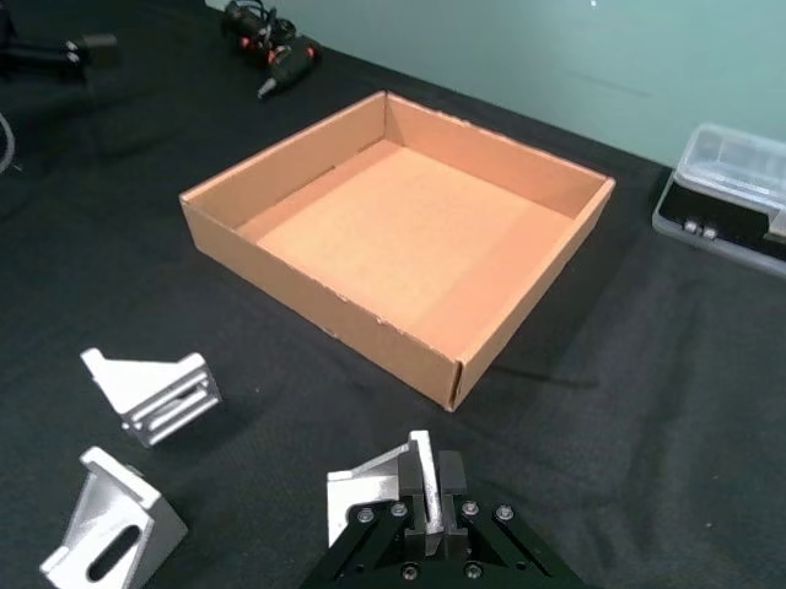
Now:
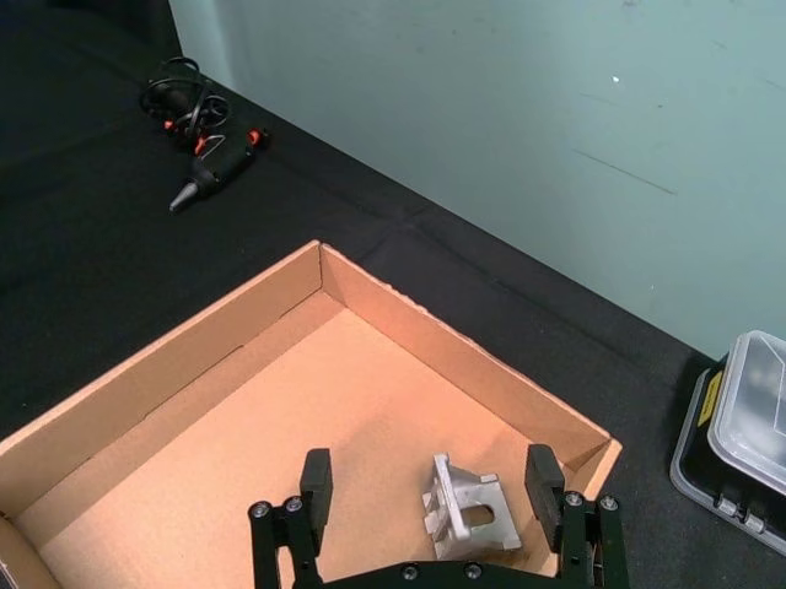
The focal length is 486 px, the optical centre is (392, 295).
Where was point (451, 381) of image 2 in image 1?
[489, 180]
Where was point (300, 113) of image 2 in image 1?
hidden
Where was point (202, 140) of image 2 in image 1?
[272, 53]
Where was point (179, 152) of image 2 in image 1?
[252, 68]
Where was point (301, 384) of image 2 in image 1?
[382, 184]
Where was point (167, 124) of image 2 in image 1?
[245, 42]
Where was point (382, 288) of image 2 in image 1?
[435, 116]
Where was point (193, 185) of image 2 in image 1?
[273, 80]
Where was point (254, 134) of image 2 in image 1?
[310, 50]
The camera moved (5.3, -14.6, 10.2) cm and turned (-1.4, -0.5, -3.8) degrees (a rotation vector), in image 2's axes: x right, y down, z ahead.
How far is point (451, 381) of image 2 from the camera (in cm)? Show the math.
Same point in image 1: (489, 180)
Lens distortion: small
With the camera's turn undone = (489, 180) rotated by (1.4, 0.5, 3.8) degrees = (502, 174)
Disparity in y = 174 − 381 = -207 px
Pixels from centre = 174 − 295 = -121 px
Depth = (focal length × move down − pixels from centre × move ahead) / disparity = (486 × (-14.6) − (-121) × 10.2) / (-207) = (-7095.6 − (-1234.2)) / (-207) = -5861.4 / (-207) = 28.3 cm
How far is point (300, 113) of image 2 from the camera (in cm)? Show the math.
Same point in image 1: hidden, so can't triangulate
Depth by eye ≈ 89.7 cm
